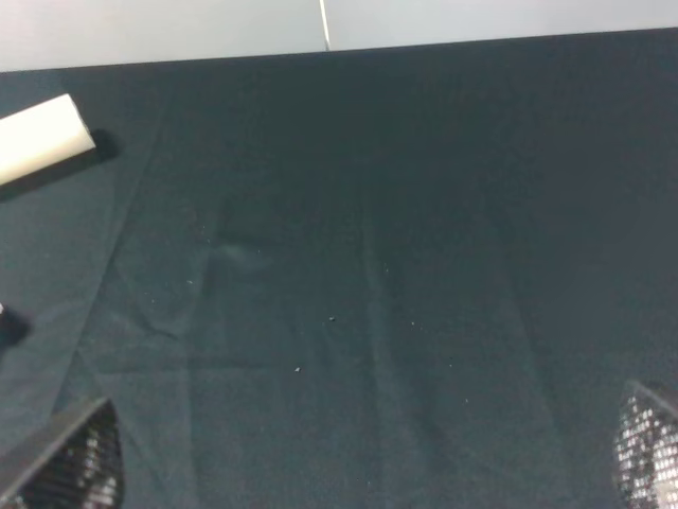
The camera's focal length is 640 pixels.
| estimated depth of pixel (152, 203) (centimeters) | 54.1 |
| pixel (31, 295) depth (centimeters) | 48.7 |
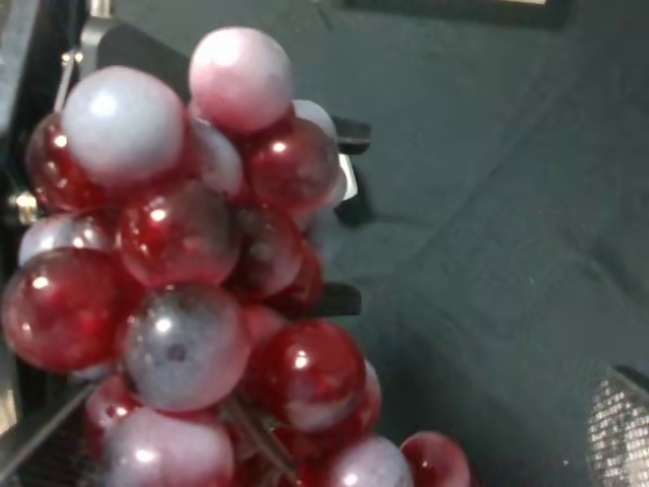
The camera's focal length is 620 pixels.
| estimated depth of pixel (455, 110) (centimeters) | 44.3 |
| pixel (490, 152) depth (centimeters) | 43.5 |
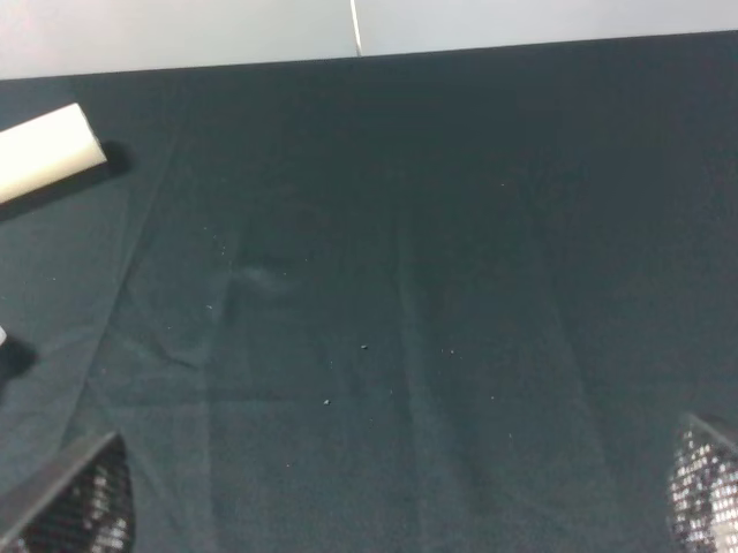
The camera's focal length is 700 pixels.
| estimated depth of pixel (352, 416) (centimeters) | 41.3 |
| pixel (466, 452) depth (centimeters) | 39.1 |
